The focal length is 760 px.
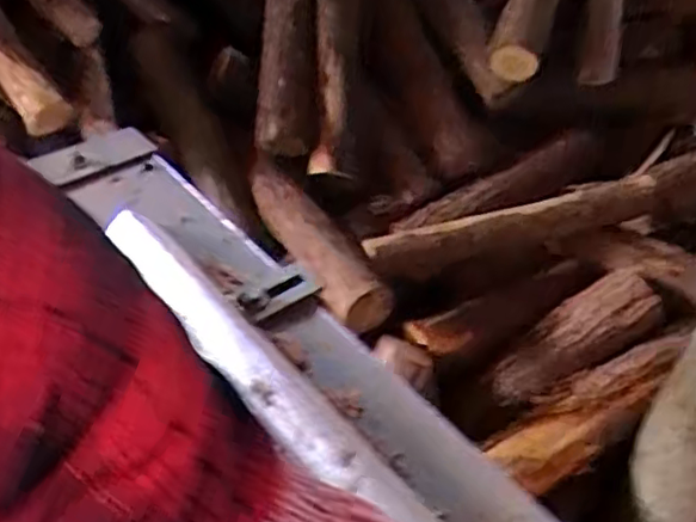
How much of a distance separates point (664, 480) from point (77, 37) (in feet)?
4.230

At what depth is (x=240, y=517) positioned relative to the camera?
0.240 meters

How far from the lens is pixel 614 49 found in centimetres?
142.2

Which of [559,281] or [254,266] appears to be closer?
[254,266]

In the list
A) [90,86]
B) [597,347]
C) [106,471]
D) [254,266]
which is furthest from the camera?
[90,86]

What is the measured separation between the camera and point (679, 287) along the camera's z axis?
49.89 inches

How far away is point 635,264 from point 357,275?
48.4cm

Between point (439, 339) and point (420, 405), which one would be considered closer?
point (420, 405)

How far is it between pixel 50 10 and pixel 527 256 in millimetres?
1018

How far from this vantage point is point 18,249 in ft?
0.647

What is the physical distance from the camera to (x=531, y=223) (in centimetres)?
125.8

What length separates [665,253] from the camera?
4.236 ft

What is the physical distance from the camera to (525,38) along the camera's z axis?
1.658 metres

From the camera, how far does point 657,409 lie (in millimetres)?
1069

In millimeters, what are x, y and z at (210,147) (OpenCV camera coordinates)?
(-262, -216, 1430)

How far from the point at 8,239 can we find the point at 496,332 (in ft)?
3.773

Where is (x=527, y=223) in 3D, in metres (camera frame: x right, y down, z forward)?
(0.291, -0.060, 1.240)

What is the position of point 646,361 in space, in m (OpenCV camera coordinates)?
(0.457, 0.154, 1.175)

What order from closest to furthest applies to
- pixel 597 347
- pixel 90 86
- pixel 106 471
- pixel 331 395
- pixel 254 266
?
pixel 106 471
pixel 331 395
pixel 254 266
pixel 597 347
pixel 90 86

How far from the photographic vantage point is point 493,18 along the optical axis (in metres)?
1.595

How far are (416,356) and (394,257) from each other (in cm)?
18.8

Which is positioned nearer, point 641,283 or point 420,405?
point 420,405

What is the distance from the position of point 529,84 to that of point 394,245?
0.525m
